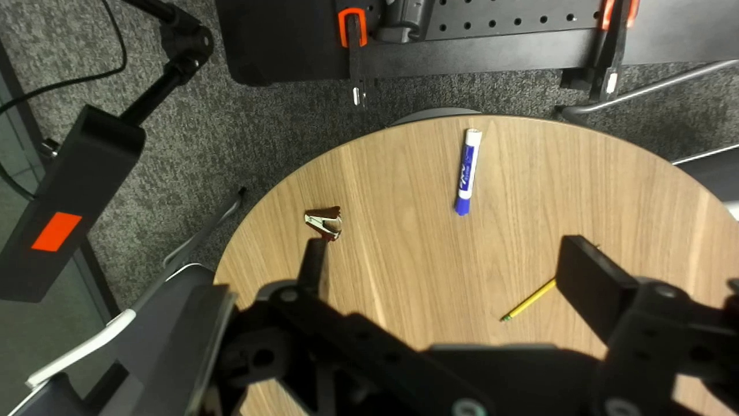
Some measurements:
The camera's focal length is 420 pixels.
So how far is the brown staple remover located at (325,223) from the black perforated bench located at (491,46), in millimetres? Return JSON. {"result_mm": 334}
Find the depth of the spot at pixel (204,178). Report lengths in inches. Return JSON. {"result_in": 62.1}
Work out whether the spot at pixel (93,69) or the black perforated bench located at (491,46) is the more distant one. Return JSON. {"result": "spot at pixel (93,69)"}
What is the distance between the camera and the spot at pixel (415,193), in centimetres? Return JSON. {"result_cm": 60.4}
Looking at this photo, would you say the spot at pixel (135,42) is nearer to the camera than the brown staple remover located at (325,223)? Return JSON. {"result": false}
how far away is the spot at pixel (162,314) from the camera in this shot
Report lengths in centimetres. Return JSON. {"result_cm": 118.3}
